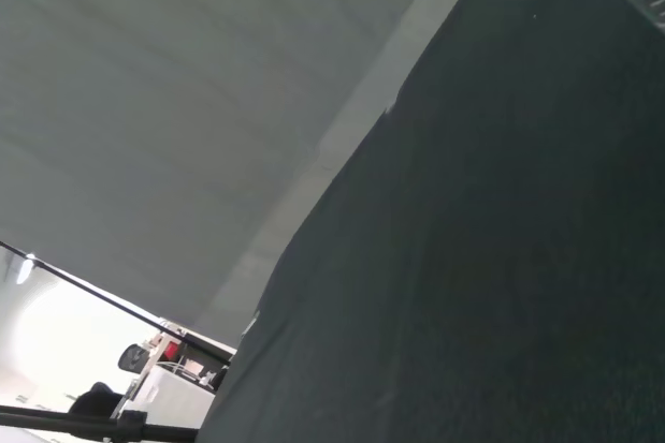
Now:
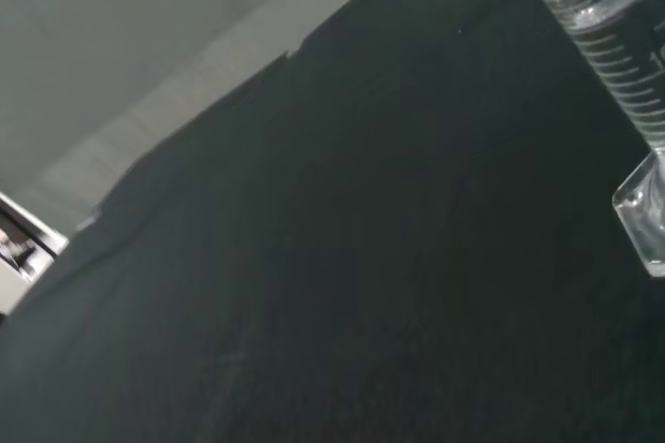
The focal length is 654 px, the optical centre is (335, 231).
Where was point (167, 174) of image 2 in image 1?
[305, 256]
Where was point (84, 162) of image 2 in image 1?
[246, 278]
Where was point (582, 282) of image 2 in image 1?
out of view
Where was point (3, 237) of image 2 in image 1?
[201, 369]
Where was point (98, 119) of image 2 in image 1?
[247, 235]
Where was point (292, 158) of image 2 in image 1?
[405, 195]
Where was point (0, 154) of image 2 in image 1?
[176, 292]
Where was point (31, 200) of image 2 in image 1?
[211, 325]
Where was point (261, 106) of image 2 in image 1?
[372, 164]
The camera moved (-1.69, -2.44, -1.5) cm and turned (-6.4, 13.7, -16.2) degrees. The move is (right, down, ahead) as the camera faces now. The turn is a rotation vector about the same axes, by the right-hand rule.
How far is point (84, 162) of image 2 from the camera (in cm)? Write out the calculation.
In image 1: (246, 278)
Lens distortion: small
Without the rotation = (246, 278) rotated by (6.4, -13.7, 16.2) degrees = (80, 155)
Disparity in y = 155 - 162 = -7 px, too small to triangulate
Depth by eye ≈ 228.0 cm
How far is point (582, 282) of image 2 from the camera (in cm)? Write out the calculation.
In image 1: out of view, so can't triangulate
Depth by eye ≈ 20.2 cm
